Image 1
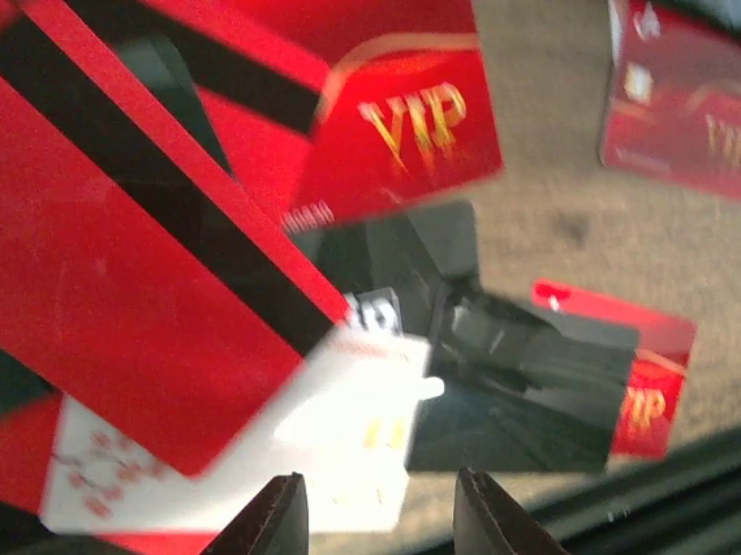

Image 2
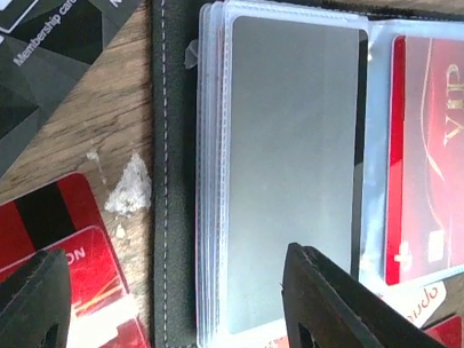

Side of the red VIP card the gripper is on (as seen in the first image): left
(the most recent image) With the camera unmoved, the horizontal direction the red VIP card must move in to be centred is left.
